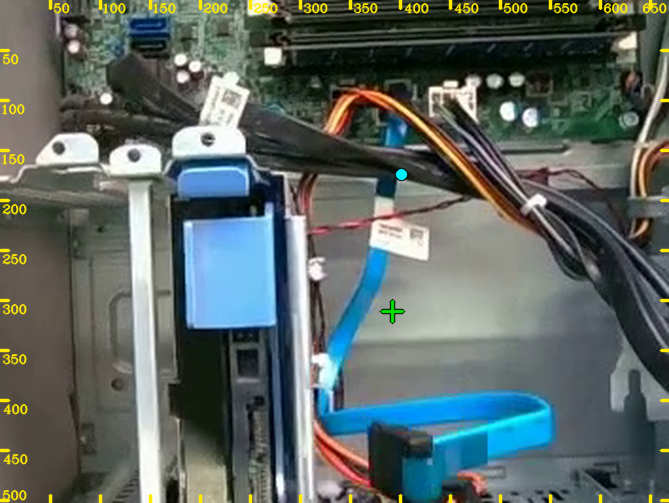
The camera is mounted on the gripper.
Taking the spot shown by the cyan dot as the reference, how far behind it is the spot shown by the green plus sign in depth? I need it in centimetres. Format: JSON {"result_cm": 7.0}
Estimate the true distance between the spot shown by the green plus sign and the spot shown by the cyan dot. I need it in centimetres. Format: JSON {"result_cm": 8.8}
